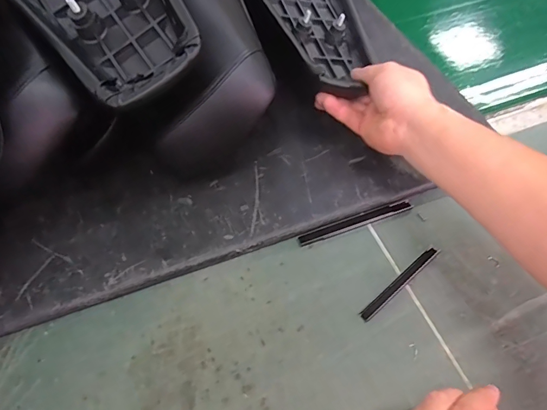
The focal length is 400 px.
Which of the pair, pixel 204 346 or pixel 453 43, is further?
pixel 453 43

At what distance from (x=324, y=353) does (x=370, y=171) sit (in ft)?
0.706

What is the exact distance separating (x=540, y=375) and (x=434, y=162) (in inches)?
8.32

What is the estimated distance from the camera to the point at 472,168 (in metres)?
0.357

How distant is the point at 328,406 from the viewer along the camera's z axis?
0.352 m

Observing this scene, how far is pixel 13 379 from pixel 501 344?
0.462 metres

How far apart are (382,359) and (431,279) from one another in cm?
10.1

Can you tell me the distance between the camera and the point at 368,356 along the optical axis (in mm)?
374

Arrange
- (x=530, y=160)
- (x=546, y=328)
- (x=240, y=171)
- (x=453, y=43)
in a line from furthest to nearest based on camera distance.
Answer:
(x=453, y=43) → (x=240, y=171) → (x=546, y=328) → (x=530, y=160)

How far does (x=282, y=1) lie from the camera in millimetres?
560

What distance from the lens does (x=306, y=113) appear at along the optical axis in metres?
0.550

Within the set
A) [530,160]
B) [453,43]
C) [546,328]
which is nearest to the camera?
[530,160]

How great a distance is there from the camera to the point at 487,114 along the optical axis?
1.822 feet

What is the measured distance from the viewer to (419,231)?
17.67 inches

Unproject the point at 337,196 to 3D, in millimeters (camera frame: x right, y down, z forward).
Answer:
(73, -10, 457)

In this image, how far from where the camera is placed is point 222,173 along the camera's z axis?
1.600 ft

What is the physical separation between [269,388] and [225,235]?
15.9 cm

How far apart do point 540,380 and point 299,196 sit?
28.5 centimetres

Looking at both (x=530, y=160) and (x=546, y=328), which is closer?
(x=530, y=160)

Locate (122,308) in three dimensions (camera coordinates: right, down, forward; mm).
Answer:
(-154, 106, 412)

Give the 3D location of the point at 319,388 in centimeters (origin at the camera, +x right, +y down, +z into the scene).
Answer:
(4.2, 16.5, 36.1)

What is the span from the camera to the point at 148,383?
1.221 feet

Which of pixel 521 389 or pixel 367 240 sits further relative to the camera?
pixel 367 240
